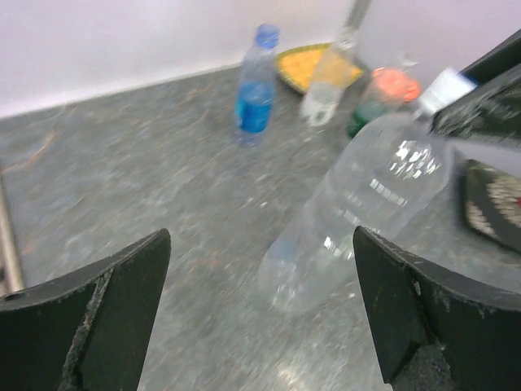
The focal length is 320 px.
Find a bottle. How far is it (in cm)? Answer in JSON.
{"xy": [256, 94], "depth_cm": 51.3}
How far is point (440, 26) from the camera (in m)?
0.717
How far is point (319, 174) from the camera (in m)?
0.612
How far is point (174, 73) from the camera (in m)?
0.693
